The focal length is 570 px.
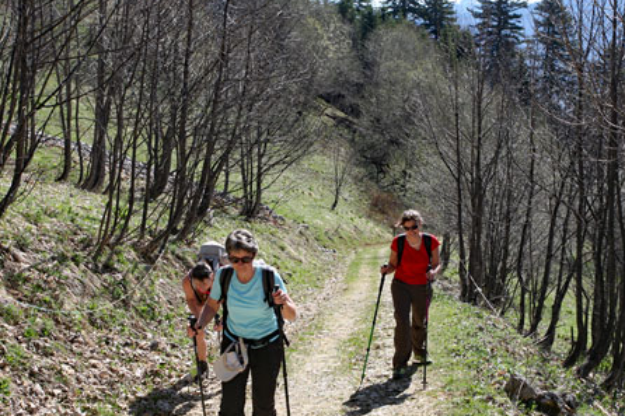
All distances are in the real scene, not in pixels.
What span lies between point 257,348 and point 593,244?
10.7 m

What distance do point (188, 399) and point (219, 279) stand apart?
11.1ft

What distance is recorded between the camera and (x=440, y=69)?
21153 millimetres

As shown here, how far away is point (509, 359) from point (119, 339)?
21.7ft

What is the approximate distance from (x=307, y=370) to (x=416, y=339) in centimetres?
183

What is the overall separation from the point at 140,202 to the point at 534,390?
12.6 m

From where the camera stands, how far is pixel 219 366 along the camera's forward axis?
5.04 m

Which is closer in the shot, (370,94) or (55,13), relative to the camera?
(55,13)

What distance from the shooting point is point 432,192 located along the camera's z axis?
2805cm

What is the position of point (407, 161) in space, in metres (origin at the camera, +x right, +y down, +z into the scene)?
(8.28, -4.04, 49.78)

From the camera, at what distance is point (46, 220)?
10473 mm

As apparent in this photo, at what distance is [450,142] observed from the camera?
1970cm

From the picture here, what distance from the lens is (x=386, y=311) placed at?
1393 centimetres

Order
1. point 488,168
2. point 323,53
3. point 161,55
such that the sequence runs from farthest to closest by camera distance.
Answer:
point 323,53, point 488,168, point 161,55

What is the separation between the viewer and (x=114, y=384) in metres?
7.48

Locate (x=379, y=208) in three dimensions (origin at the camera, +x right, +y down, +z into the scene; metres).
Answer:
(5.89, 0.01, 50.22)

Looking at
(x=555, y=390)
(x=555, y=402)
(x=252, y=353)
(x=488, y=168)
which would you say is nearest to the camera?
(x=252, y=353)

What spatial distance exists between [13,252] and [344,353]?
5.49 m

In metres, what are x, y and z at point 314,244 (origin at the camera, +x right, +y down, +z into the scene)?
(0.11, 1.80, 28.01)

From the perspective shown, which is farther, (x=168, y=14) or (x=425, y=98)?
(x=425, y=98)

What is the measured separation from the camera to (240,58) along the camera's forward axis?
1521 cm

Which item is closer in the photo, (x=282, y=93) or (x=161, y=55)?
(x=161, y=55)

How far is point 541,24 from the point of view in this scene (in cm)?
1171
